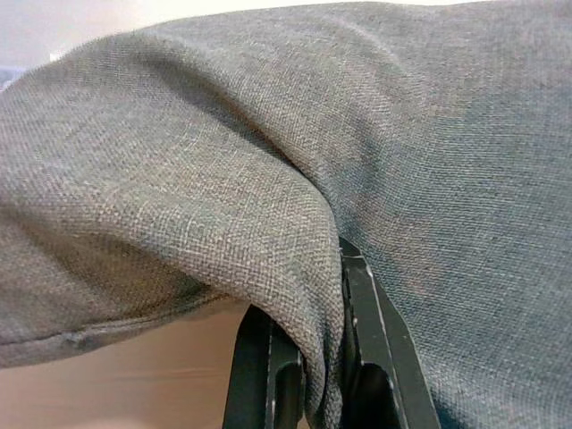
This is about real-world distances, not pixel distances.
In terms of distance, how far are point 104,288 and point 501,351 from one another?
3.53 inches

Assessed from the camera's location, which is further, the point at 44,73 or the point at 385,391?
the point at 44,73

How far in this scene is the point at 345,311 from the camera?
0.237 ft

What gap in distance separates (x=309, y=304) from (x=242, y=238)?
0.68 inches

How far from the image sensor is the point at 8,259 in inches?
3.10

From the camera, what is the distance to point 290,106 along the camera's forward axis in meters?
0.090

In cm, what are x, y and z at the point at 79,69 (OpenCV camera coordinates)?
(-5.8, -4.0, 10.0)

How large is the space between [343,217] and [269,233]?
0.034 metres

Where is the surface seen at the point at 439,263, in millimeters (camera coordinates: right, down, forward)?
(37, 12, 89)

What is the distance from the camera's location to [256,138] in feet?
0.298

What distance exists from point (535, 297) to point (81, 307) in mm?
103

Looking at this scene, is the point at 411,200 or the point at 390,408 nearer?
the point at 390,408

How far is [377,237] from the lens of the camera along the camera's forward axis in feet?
0.313

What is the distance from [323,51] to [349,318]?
0.072 m

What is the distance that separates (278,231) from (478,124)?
0.065 metres

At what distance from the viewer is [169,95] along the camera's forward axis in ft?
0.313

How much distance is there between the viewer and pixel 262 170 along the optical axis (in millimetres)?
84

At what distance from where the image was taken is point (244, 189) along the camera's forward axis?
0.255 feet

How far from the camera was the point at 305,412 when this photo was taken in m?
0.075

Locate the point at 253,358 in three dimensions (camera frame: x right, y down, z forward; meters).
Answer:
(-0.006, 0.025, 0.062)

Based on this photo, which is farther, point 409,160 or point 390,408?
point 409,160
